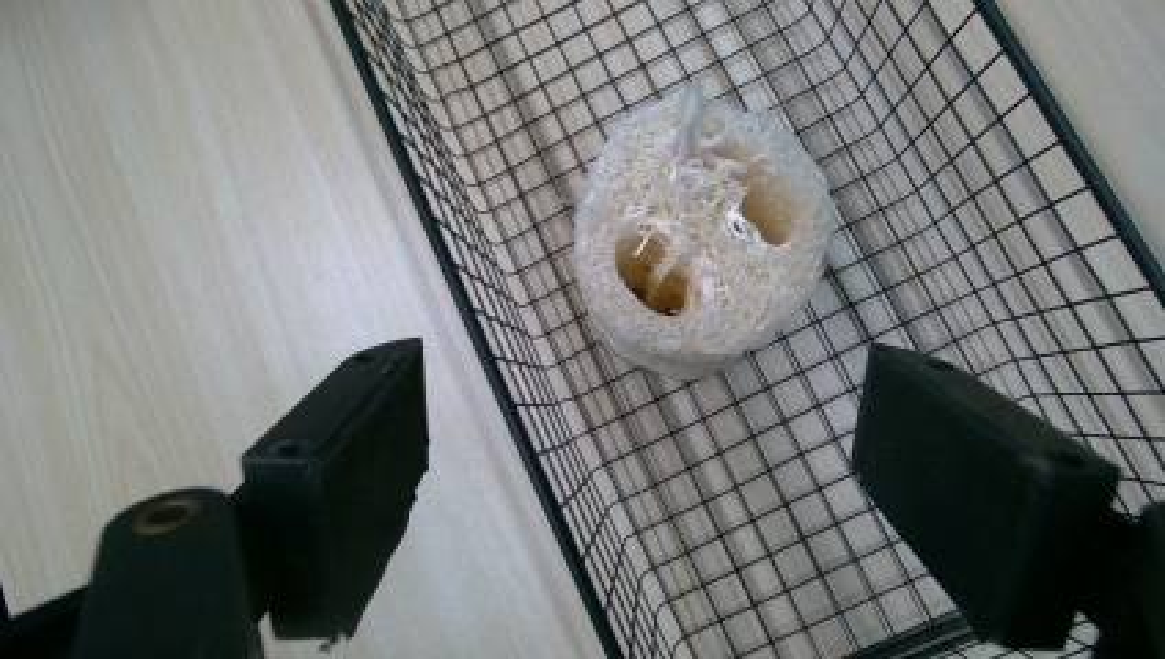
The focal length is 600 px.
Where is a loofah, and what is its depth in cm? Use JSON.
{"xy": [702, 270], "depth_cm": 14.2}
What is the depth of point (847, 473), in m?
0.206
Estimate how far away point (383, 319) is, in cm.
23.5
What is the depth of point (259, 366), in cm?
23.9
